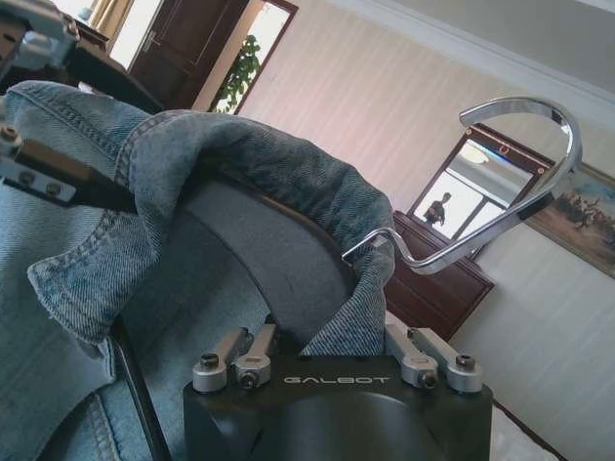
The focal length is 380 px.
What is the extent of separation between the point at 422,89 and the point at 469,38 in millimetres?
531

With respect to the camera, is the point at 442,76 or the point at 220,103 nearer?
the point at 442,76

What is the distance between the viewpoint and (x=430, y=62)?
3.409 m

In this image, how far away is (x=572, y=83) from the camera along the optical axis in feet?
9.452

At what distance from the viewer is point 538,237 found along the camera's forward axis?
9.738 ft

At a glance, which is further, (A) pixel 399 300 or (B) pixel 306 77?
(B) pixel 306 77

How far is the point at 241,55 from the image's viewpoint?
17.212 feet

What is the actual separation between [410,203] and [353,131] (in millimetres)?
905

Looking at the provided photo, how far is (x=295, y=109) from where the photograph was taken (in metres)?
3.993

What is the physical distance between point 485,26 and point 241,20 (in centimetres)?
281.0

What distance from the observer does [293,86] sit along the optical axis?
4.017 m

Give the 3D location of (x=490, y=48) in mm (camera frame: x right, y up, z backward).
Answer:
(1510, 1505, -3145)

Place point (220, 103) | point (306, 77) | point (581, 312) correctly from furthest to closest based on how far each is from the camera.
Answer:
point (220, 103), point (306, 77), point (581, 312)

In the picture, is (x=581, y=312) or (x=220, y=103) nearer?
(x=581, y=312)

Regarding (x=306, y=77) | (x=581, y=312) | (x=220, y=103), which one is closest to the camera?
(x=581, y=312)

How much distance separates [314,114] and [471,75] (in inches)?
58.36

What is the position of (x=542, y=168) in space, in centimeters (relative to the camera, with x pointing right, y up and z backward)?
(182.3, 48.2, -295.7)

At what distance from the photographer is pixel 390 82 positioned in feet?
11.677

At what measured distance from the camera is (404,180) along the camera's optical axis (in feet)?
11.365

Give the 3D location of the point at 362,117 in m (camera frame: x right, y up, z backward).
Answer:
(0.527, 1.082, -3.668)

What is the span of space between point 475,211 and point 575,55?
4.125 feet

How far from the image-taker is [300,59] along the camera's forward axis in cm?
399.6

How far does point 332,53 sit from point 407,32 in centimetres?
75.0
